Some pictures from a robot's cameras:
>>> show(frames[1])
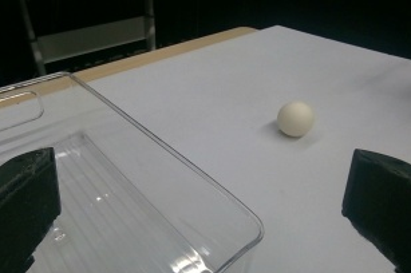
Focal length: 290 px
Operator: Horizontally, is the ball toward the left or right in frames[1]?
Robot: right
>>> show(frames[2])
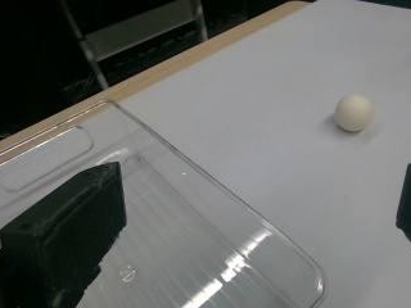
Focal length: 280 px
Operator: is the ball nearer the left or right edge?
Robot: right
